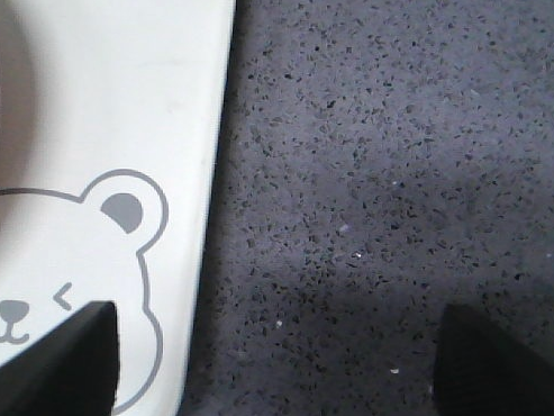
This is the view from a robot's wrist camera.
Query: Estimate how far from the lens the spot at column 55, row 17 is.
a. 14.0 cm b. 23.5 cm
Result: b
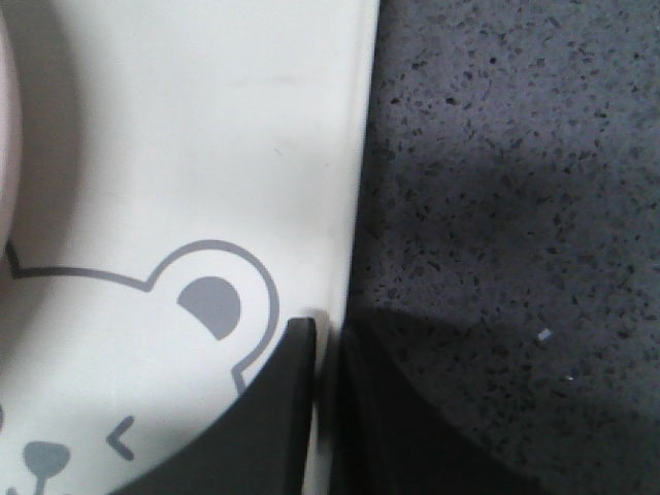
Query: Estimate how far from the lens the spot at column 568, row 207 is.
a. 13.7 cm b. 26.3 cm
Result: a
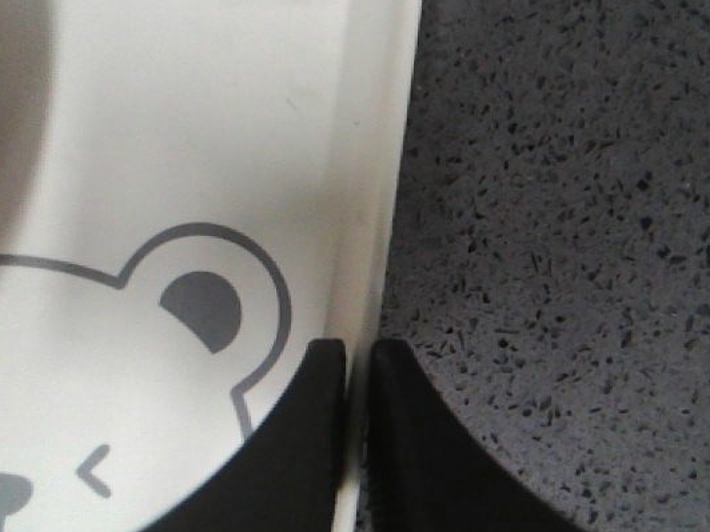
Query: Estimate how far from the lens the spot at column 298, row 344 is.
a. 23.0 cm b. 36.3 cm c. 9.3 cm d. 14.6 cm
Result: d
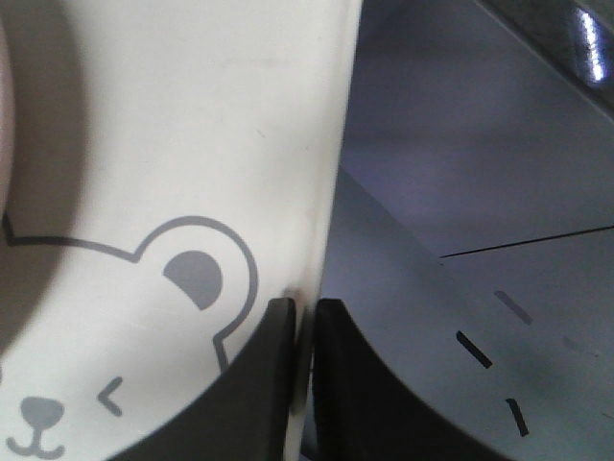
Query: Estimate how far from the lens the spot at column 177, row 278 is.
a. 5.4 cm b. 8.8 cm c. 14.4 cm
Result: c
